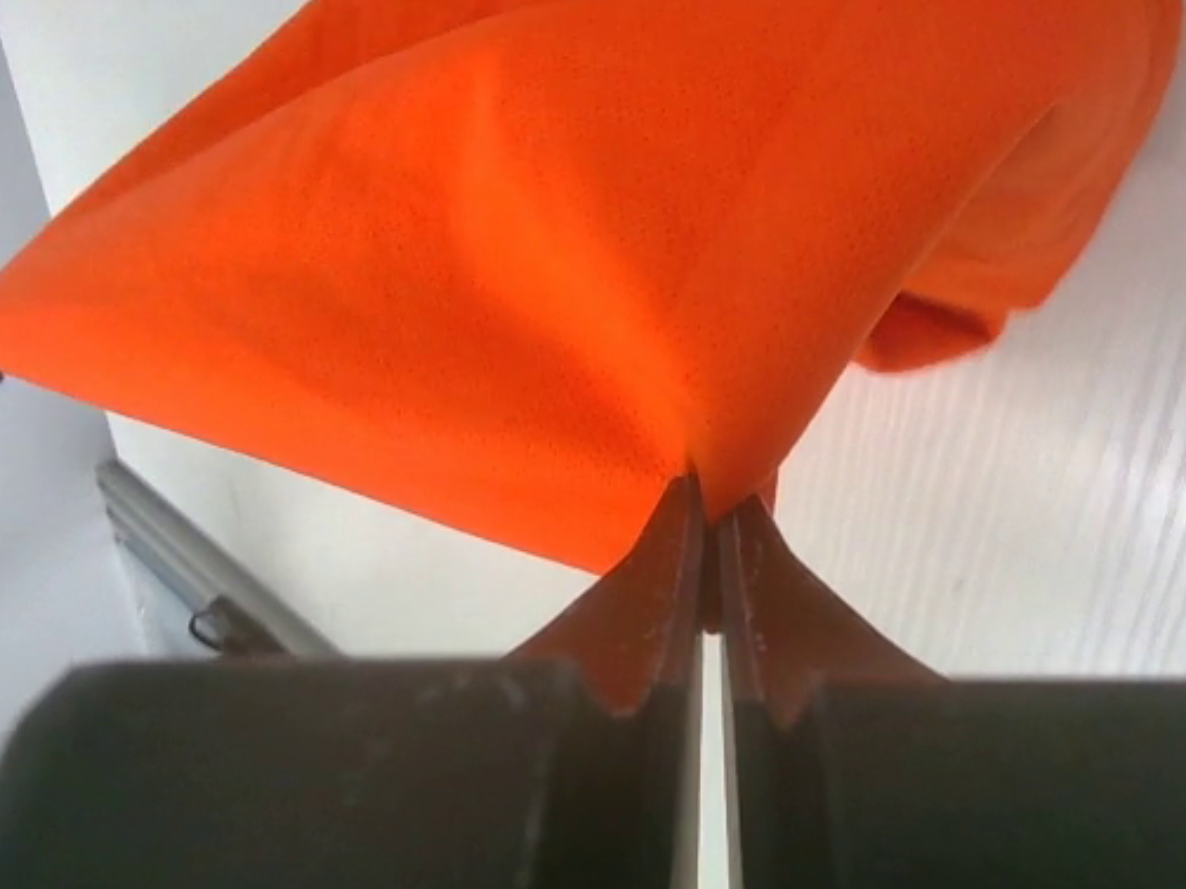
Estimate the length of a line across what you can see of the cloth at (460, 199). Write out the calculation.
Physical span ≈ 23.3 cm
Endpoints: (76, 199), (1109, 199)
Span in pixels = 1109 − 76 = 1033 px
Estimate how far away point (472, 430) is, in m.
0.158
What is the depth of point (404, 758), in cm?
3.2
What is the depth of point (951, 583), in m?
0.252
